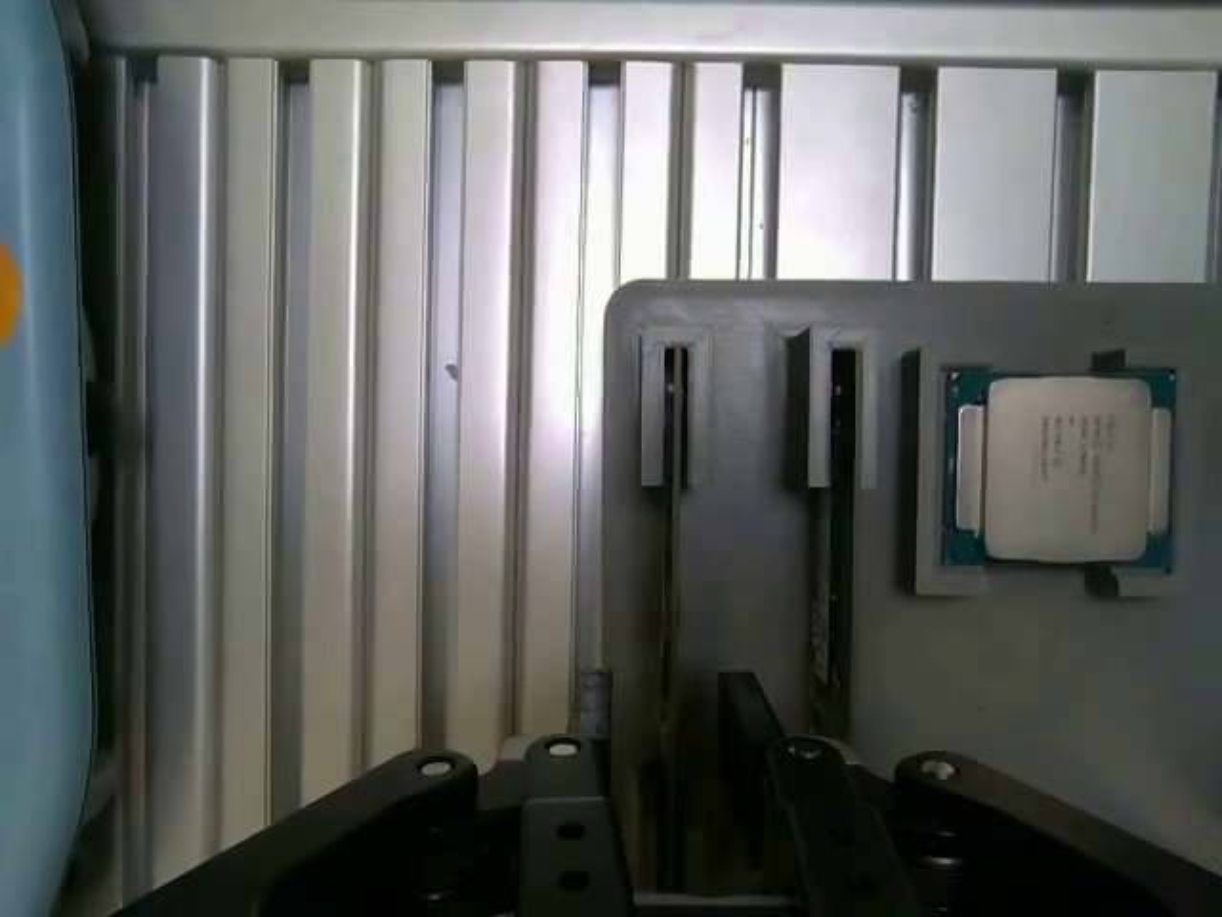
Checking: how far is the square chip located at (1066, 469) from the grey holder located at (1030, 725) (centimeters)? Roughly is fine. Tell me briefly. About 7 cm, straight-line.
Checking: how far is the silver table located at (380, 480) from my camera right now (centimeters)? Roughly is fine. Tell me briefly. 20 cm from the camera.
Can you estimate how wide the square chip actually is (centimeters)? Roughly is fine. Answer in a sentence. I'd estimate 5 cm.
